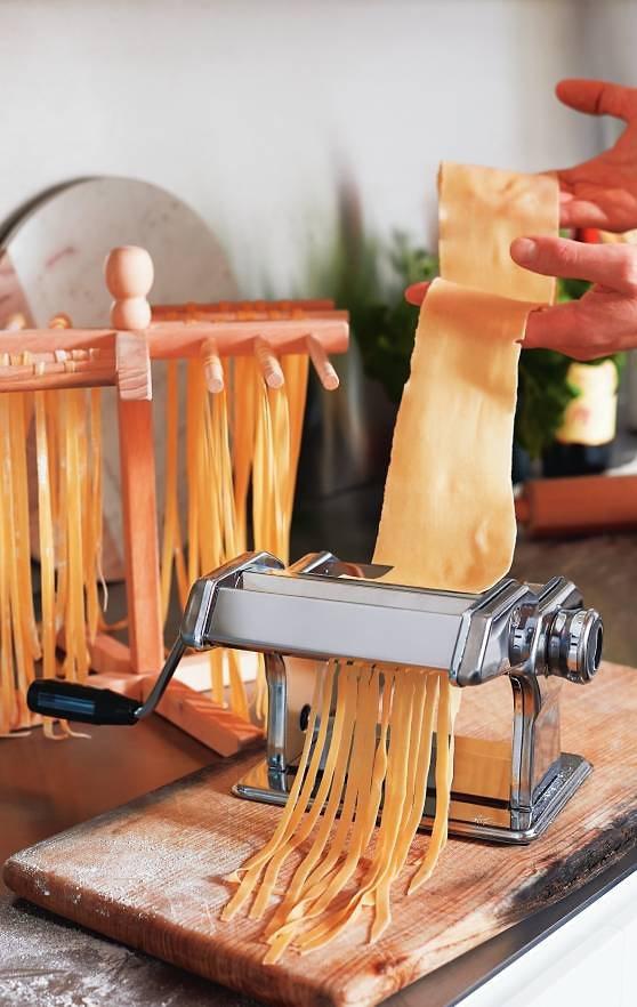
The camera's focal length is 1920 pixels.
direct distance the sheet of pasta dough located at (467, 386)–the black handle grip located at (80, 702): 0.32 metres.
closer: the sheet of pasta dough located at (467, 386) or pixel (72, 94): The sheet of pasta dough located at (467, 386).
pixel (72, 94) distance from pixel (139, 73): 0.09 metres.
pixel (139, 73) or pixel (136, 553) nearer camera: Pixel (136, 553).
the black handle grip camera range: 1.21 metres.
